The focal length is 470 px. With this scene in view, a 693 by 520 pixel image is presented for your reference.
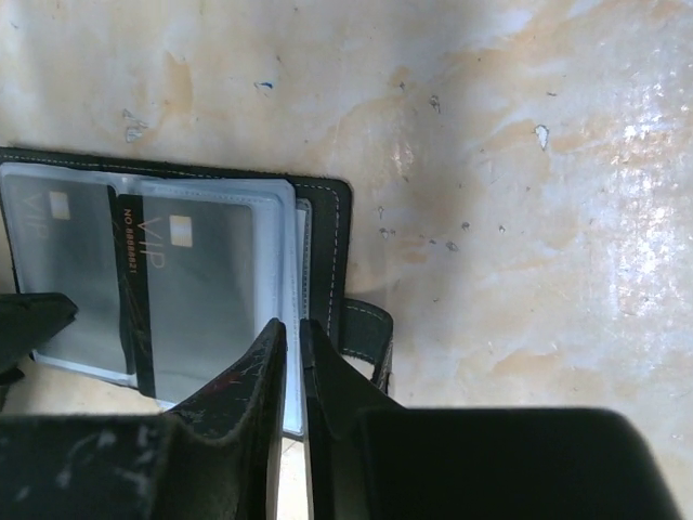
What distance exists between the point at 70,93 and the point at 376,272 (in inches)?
5.36

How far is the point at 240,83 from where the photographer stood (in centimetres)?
15.1

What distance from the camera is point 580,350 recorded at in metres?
0.145

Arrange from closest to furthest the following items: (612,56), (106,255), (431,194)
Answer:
(612,56) → (431,194) → (106,255)

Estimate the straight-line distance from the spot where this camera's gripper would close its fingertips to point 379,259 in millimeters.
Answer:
36

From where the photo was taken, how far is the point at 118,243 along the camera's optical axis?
17.4 centimetres

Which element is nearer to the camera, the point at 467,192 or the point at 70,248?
the point at 467,192

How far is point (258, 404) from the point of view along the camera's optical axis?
0.079m

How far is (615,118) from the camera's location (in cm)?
12.5

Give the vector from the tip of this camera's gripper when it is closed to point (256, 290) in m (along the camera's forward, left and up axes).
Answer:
(0.013, 0.015, 0.011)

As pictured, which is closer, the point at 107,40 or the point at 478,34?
the point at 478,34

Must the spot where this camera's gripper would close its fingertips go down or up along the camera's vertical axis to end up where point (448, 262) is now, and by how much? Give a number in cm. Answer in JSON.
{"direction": "up", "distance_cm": 2.1}

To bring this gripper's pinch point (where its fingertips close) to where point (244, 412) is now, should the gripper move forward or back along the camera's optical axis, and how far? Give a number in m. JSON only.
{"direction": "back", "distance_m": 0.072}

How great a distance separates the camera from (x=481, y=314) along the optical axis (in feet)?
0.496

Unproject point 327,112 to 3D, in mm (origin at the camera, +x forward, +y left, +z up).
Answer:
(146, 6, 46)

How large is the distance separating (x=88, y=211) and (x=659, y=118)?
187 mm

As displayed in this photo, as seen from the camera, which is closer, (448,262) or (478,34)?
(478,34)

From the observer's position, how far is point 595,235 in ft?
0.442

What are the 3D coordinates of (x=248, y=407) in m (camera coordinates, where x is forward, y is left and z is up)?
(0.077, 0.016, -0.025)

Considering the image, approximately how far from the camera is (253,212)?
0.501 feet

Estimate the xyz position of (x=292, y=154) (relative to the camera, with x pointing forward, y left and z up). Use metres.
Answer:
(0.153, 0.018, 0.035)

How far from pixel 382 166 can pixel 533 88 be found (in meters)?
0.045

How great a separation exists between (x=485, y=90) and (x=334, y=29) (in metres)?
0.047

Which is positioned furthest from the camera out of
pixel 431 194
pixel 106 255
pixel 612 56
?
pixel 106 255

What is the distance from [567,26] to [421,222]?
6.3 cm

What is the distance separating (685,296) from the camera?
133 millimetres

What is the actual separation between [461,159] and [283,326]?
71 mm
